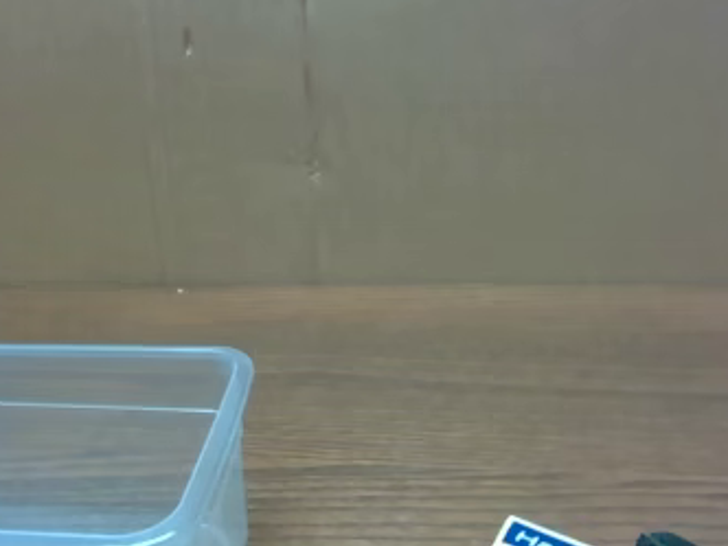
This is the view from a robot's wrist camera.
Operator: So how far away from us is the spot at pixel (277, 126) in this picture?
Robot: It's roughly 60.7 centimetres from the lens.
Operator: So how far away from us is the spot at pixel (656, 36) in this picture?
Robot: It's roughly 56.4 centimetres from the lens.
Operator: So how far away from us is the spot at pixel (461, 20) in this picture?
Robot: It's roughly 56.9 centimetres from the lens.
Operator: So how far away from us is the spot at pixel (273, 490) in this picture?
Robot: It's roughly 38.6 centimetres from the lens.
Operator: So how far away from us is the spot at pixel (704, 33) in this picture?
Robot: It's roughly 56.1 centimetres from the lens.
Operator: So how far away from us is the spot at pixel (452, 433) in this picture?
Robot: It's roughly 43.2 centimetres from the lens.
